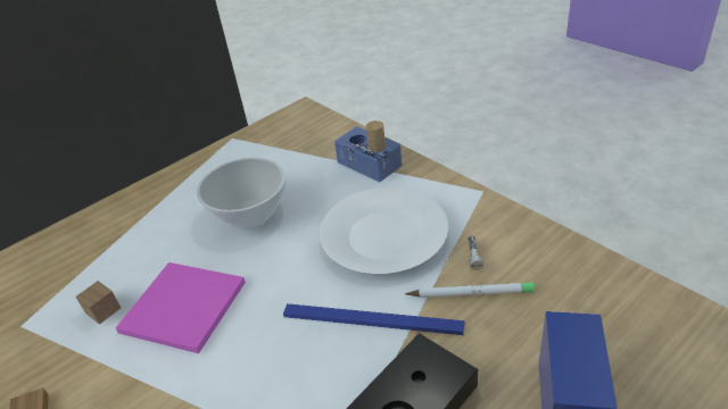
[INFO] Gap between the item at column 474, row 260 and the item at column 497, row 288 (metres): 0.03
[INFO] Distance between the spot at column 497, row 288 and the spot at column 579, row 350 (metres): 0.14
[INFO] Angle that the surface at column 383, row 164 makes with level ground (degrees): 90
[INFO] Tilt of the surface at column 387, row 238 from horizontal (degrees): 0
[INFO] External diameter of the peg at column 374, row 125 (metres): 0.02
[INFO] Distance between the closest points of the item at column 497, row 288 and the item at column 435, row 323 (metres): 0.03
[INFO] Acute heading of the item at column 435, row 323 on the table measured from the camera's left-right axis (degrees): 12
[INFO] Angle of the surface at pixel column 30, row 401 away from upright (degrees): 90
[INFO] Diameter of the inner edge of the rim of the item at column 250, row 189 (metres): 0.10
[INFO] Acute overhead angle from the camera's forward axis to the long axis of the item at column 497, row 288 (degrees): 84
